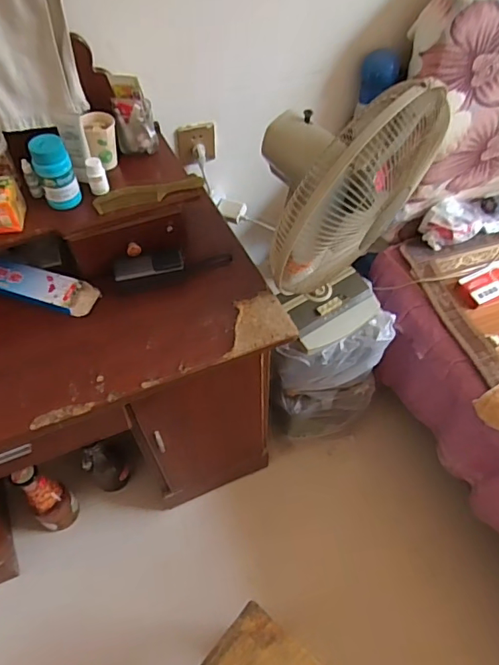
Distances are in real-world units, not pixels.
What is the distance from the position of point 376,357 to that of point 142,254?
0.607m

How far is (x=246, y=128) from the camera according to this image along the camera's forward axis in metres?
1.162

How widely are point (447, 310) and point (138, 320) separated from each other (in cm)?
74.4

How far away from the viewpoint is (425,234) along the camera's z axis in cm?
131.0

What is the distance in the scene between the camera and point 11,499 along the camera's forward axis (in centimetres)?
137.4

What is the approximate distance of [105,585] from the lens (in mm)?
1391

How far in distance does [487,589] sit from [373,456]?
0.437 m

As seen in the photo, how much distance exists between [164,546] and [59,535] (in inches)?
11.68

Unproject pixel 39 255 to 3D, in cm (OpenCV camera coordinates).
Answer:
(-42.3, -15.5, 100.7)

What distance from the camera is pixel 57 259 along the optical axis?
1002 mm

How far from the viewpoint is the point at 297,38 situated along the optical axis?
1086 mm

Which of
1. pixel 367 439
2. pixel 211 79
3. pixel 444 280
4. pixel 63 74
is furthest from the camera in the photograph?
pixel 367 439

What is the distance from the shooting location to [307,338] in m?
1.134

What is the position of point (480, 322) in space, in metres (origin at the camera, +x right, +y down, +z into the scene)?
(0.553, -0.024, 1.193)

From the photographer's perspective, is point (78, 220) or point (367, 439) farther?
point (367, 439)

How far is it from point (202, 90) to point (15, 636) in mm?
1451

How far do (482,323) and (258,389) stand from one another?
567mm

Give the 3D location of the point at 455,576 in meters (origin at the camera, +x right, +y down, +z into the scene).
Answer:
(0.560, 0.665, 1.332)

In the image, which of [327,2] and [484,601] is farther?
[484,601]

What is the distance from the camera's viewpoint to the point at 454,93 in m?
1.059

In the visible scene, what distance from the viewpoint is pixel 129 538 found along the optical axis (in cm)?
142.2

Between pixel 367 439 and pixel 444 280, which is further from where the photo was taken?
pixel 367 439

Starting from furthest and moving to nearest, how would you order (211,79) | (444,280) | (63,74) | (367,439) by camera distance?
1. (367,439)
2. (444,280)
3. (211,79)
4. (63,74)
